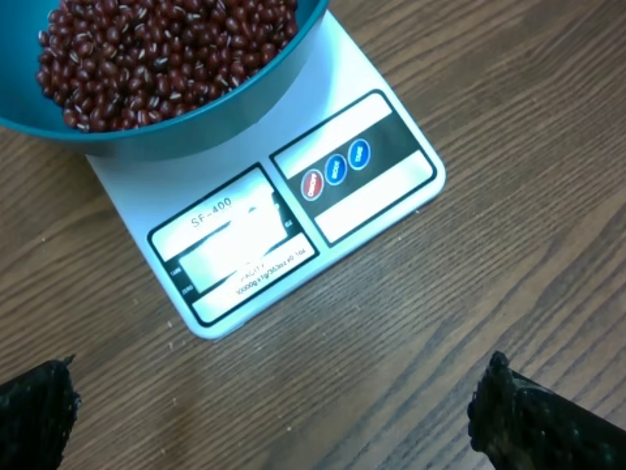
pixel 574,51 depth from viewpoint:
0.251 meters
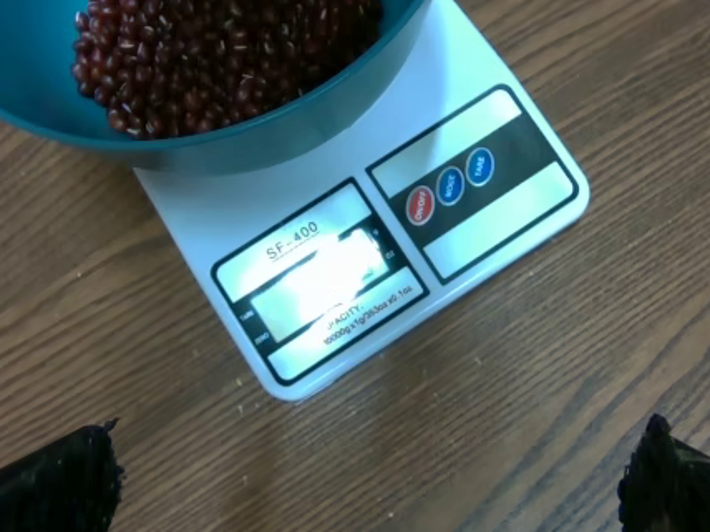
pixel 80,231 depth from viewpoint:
0.247 meters
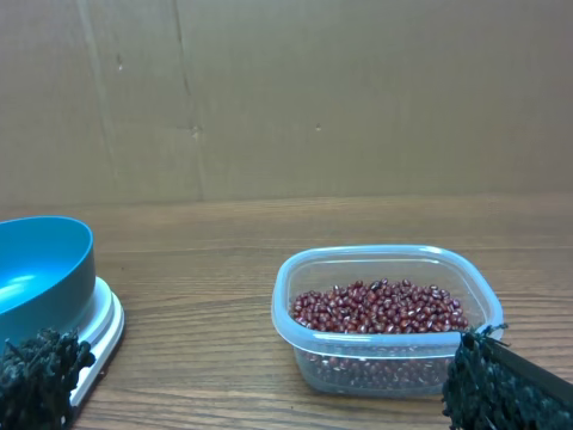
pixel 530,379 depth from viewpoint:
0.073 meters
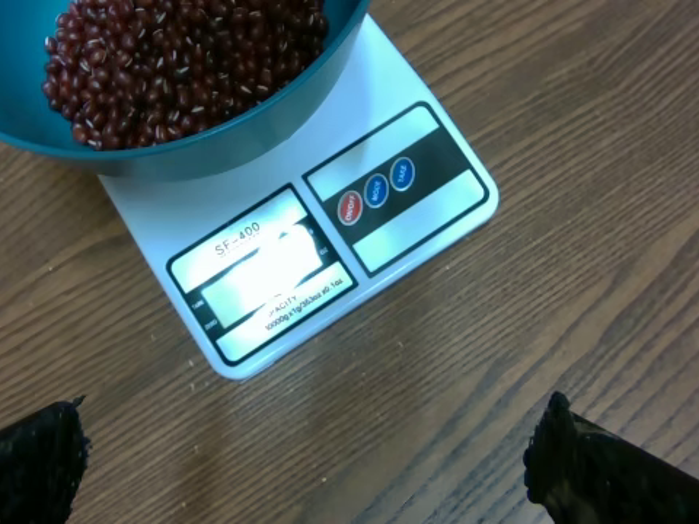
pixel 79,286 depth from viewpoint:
0.224 meters
